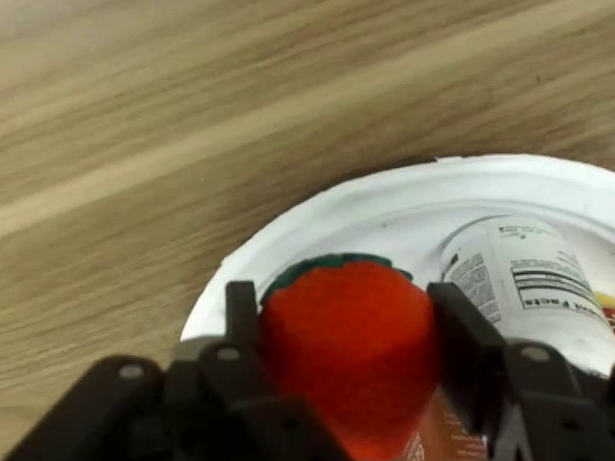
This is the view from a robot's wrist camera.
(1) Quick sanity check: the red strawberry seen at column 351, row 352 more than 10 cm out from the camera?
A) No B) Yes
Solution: B
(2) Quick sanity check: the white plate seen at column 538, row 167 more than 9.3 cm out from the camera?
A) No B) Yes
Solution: B
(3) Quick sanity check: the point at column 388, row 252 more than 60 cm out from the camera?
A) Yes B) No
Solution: B
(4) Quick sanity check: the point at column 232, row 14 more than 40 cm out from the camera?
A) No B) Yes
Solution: A
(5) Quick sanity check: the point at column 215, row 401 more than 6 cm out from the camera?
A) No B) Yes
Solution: B
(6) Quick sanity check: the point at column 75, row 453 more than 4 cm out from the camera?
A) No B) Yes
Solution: B
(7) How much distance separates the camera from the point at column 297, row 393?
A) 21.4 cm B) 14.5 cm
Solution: B
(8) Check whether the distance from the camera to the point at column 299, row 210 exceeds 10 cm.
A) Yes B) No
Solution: A
